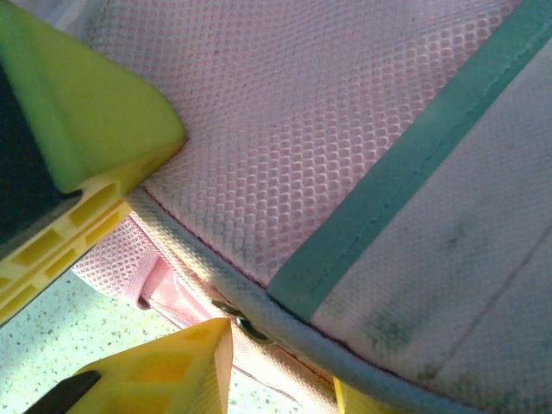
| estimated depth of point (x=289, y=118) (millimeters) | 78 |
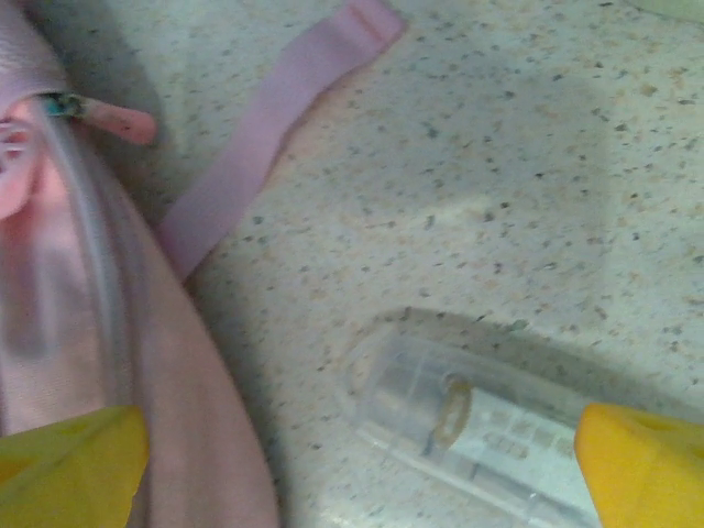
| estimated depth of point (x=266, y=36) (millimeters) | 177 |
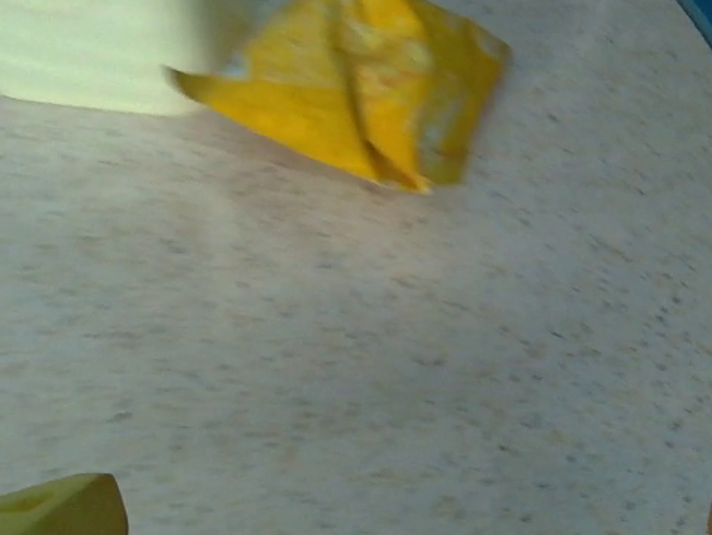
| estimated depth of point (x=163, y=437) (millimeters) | 202 |
